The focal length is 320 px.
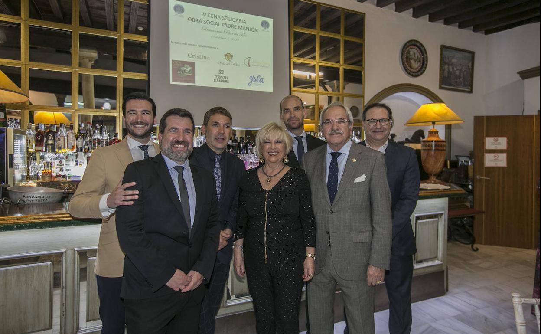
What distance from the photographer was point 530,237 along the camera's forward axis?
5211 mm

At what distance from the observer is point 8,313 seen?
1925 mm

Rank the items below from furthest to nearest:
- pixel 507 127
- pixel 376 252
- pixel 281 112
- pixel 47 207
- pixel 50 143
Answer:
pixel 507 127, pixel 50 143, pixel 281 112, pixel 47 207, pixel 376 252

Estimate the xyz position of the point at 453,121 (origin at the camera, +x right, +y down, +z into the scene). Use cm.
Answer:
(248, -62, 441)

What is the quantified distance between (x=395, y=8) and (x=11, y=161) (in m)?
5.69

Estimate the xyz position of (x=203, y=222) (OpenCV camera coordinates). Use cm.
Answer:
(-32, 27, 157)

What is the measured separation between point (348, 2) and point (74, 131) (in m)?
4.32

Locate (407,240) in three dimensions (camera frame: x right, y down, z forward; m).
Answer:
(1.00, 0.53, 2.36)

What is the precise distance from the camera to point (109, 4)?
377 cm

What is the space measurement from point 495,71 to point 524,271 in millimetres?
4082

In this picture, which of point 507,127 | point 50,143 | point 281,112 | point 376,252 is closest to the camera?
point 376,252

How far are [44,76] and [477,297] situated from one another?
205 inches

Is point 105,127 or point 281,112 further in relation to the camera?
point 105,127

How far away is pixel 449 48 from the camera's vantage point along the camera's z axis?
602 centimetres

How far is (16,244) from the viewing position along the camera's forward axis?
1.93m

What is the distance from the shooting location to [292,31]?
4652 millimetres

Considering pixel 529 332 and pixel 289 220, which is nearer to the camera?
pixel 289 220

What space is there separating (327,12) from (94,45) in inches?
129

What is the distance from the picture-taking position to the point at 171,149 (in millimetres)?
1523

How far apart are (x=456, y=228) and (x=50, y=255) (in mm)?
5914

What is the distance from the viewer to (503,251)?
5.09m

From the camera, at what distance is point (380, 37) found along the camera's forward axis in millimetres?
5375

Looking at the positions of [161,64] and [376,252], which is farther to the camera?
[161,64]
